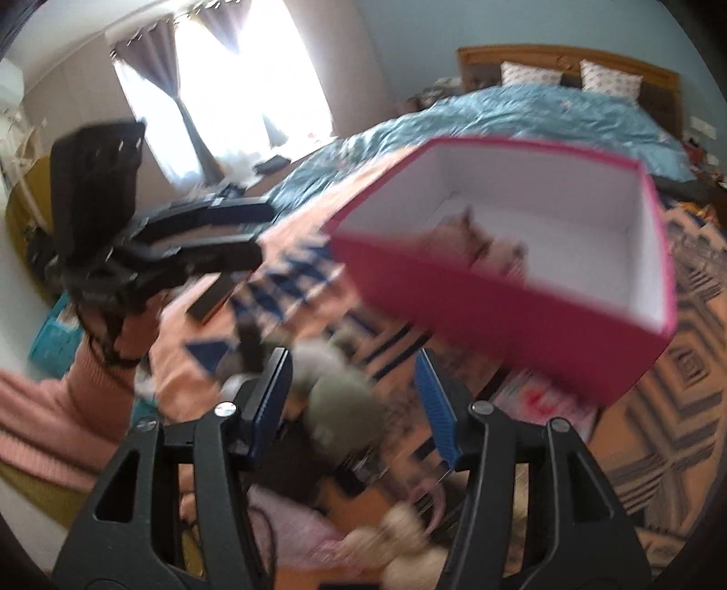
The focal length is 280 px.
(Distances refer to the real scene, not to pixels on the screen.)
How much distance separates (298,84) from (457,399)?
8.909 ft

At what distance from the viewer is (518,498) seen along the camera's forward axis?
0.13 meters

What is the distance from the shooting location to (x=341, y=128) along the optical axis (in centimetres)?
231.4

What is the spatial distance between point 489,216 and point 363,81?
2.65 m

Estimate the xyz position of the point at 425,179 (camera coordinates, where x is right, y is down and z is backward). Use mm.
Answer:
(99, -144, -354)

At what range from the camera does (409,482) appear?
17.0 cm

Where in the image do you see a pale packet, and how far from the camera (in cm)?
[540,400], 17.0 cm

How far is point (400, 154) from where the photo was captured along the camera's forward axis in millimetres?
641

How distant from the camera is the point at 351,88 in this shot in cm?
218.0

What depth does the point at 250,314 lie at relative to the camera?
0.38 m

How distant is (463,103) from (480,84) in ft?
1.96

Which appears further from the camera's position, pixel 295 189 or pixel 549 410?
pixel 295 189

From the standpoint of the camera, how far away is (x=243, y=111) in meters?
1.94

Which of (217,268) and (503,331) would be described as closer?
(217,268)

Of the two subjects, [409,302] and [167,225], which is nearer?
[167,225]

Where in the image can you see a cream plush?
[409, 545]

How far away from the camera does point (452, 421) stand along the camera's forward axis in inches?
2.90

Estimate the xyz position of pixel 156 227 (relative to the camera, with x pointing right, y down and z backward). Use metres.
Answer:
(-0.148, -0.044, -0.170)

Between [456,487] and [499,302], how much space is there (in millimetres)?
139
